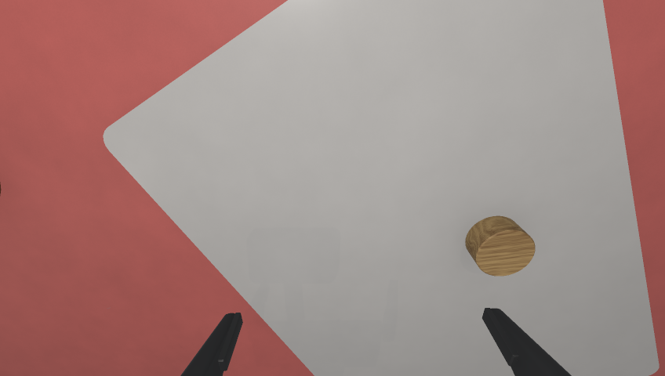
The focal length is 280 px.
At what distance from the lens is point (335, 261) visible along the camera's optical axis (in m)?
0.269

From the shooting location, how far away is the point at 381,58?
19.5cm

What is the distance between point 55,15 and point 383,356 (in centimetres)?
41.7

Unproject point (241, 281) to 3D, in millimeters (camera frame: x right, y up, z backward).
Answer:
(-90, -94, -282)

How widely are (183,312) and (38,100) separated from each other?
0.750 feet

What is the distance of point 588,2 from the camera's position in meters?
0.179

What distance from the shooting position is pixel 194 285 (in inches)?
11.33

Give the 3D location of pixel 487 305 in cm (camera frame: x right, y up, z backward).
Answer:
(15.7, -12.0, -28.8)

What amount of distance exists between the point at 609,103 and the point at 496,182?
3.60 inches

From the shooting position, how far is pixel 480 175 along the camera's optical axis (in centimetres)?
22.9

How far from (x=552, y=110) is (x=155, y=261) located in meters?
0.364

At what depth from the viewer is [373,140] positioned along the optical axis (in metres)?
0.220

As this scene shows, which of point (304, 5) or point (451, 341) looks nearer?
point (304, 5)

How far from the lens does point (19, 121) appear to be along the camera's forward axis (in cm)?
22.1

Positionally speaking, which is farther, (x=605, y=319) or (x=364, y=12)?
(x=605, y=319)

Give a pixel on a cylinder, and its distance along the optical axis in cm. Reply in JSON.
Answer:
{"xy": [499, 246], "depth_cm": 22.8}

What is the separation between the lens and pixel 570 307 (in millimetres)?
286

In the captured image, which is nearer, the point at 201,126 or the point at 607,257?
the point at 201,126
